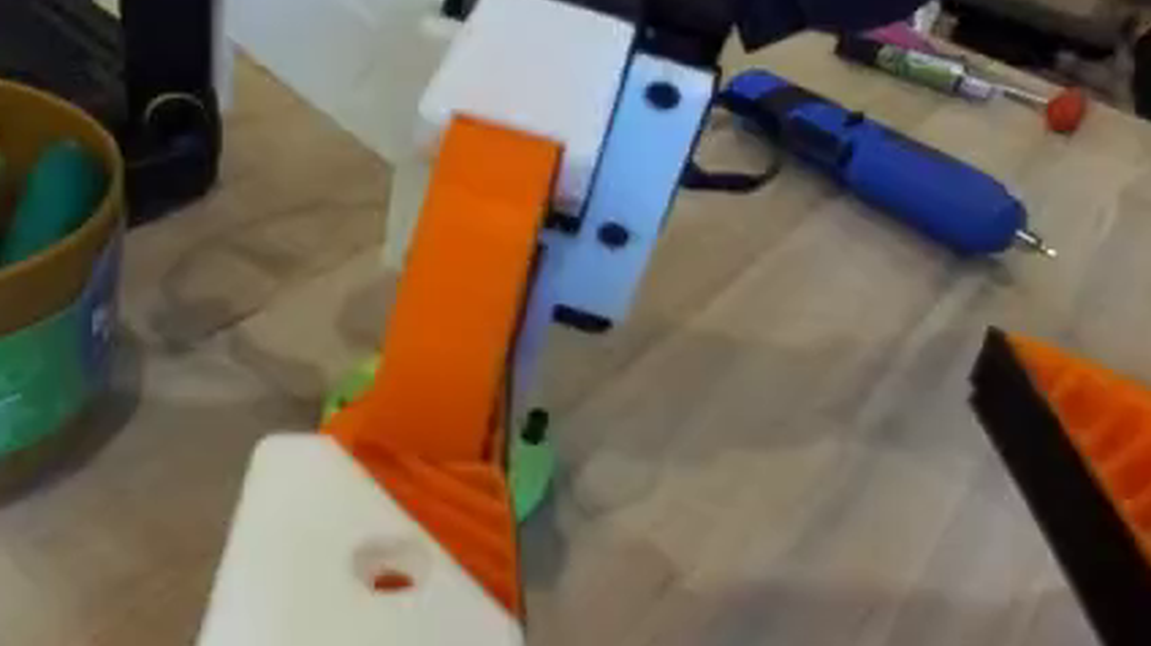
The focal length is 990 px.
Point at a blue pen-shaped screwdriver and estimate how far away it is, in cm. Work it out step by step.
Position in the image: (897, 175)
Edges: (872, 202), (906, 140)
Size in pixels = sqrt((906 - 872)^2 + (202 - 140)^2) = 71 px
Physical size: about 4.2 cm
Distance = focal length * physical size / size in pixels = 990 * 4.2 / 71 = 58.6 cm
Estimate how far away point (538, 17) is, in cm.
19.4
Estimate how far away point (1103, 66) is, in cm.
133.6
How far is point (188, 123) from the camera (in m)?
0.322
